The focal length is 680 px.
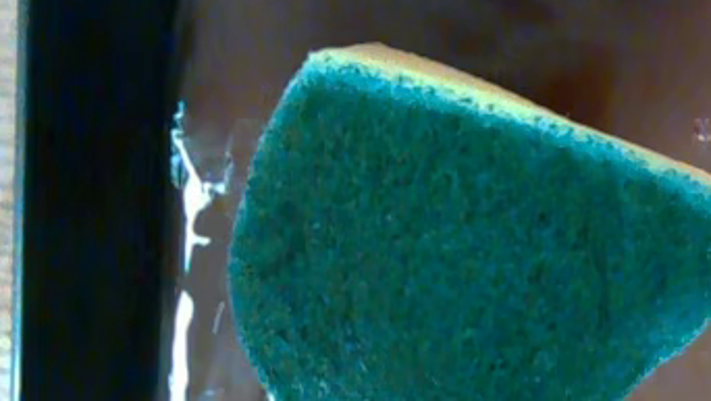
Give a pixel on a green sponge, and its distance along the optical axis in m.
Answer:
(479, 291), 0.082 m

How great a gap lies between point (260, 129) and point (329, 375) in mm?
53

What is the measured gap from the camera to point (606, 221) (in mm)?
79

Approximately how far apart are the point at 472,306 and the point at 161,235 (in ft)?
0.231

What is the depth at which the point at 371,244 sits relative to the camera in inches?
3.39

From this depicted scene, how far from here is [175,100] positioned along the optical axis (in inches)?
5.03

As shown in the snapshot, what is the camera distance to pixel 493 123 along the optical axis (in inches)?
3.13

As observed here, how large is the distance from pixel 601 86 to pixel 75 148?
8.6cm

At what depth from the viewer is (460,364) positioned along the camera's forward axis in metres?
0.084

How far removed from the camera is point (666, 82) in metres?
0.116

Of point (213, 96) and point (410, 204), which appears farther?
point (213, 96)

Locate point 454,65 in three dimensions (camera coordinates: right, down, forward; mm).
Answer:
(18, -24, 122)

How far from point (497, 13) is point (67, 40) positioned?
0.220 ft

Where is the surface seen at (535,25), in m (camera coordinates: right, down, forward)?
(0.032, -0.031, 0.118)

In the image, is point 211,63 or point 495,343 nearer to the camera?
point 495,343

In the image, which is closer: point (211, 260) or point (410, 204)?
point (410, 204)

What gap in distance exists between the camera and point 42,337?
4.12 inches

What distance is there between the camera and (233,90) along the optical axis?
0.128m
